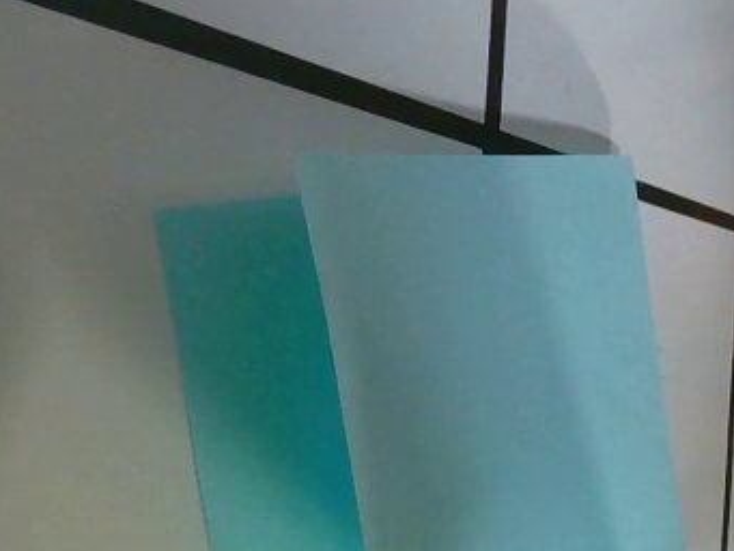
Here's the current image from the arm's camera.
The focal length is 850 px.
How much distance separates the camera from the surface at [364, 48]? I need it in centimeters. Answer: 11.9
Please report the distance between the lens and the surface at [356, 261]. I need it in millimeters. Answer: 107
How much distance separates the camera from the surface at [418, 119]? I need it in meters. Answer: 0.126
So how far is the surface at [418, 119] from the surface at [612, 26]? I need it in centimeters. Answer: 5.9
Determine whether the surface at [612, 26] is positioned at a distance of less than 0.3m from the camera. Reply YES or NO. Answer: YES
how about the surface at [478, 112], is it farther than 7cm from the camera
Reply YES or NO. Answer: YES
